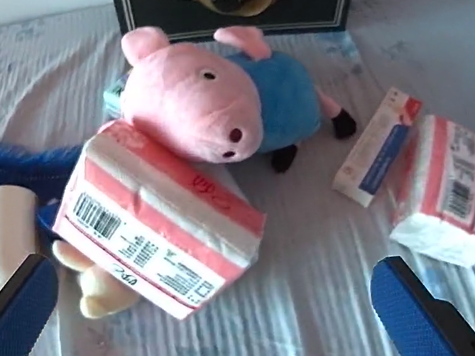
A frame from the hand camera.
If someone slid the pink pig plush over to the pink-and-white tissue pack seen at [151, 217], would it travel up or down in the frame? Return JSON.
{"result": "down"}
Is it left or right that the pink-and-white tissue pack needs to move in order to be horizontally centred in the image? Return JSON.
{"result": "right"}
width of the pink-and-white tissue pack more than 0.24 m? Return JSON.
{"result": false}
